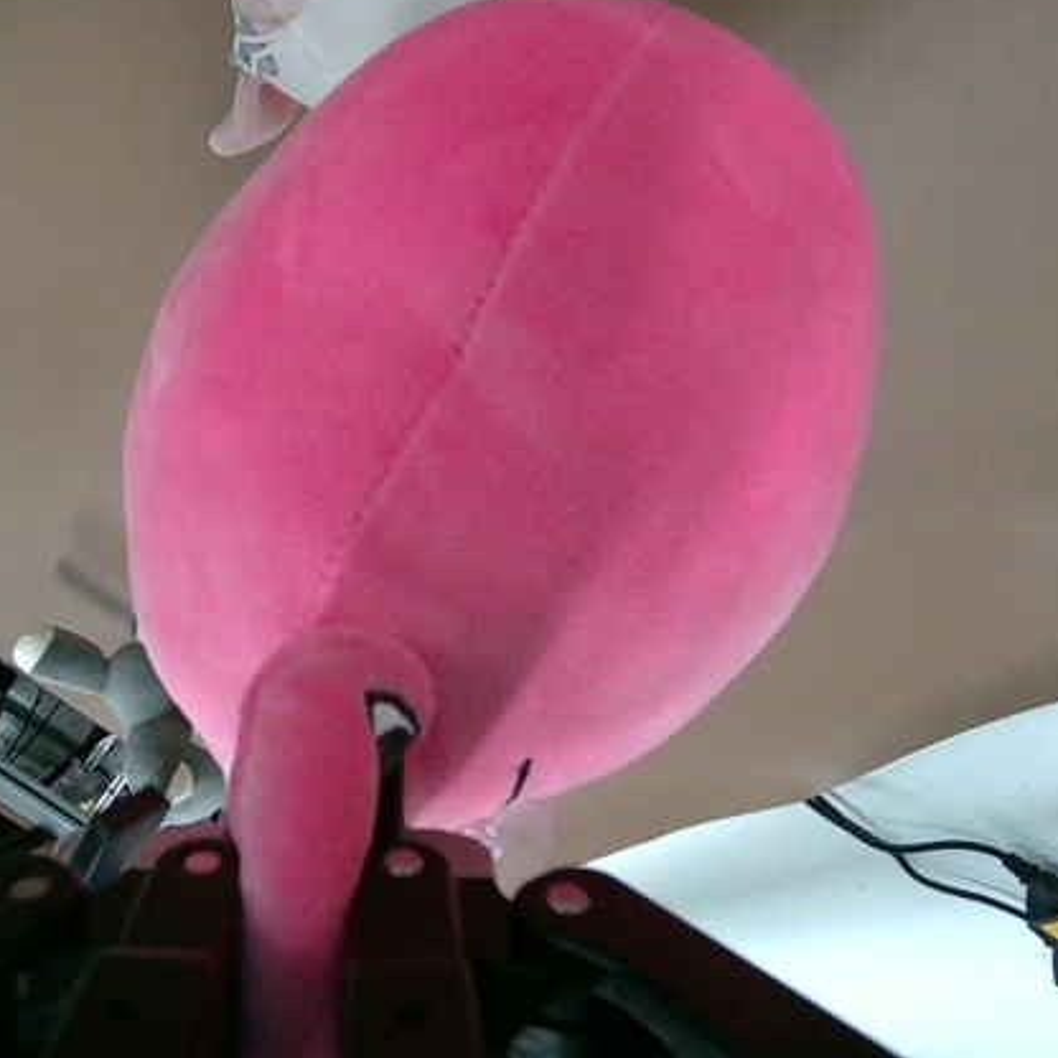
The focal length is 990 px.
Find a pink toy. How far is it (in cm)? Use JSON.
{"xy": [499, 418], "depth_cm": 14.0}
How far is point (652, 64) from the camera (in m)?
0.16
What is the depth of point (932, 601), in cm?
57.7
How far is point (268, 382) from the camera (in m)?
0.15
